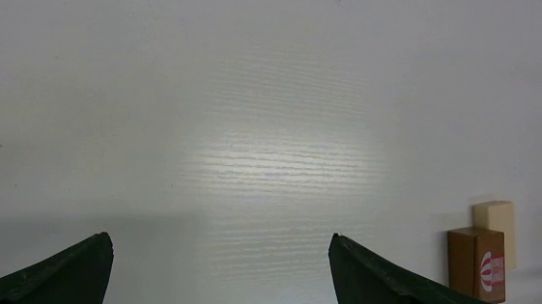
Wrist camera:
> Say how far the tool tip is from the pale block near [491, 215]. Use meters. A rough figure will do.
Around 0.28 meters to the pale block near [491, 215].
